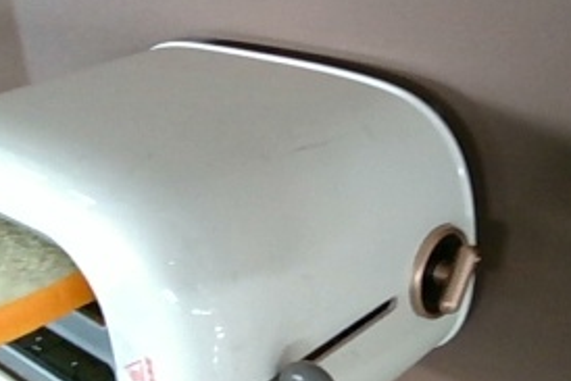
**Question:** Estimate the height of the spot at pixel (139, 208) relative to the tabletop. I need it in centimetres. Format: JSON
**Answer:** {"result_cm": 15.0}

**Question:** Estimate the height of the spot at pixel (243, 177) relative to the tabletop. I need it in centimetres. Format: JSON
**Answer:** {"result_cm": 11.4}

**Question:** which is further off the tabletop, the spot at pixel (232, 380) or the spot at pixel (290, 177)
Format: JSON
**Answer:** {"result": "spot at pixel (232, 380)"}

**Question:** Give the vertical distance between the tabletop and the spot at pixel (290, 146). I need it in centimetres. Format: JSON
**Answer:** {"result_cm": 8.7}

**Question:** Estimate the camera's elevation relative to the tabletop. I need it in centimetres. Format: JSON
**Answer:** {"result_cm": 28.3}

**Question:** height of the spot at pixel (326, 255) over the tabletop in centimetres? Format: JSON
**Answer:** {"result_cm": 10.4}

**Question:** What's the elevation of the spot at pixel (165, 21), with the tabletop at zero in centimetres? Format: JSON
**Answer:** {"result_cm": 0.0}

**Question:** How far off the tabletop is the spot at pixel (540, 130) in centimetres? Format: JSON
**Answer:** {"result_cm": 0.0}

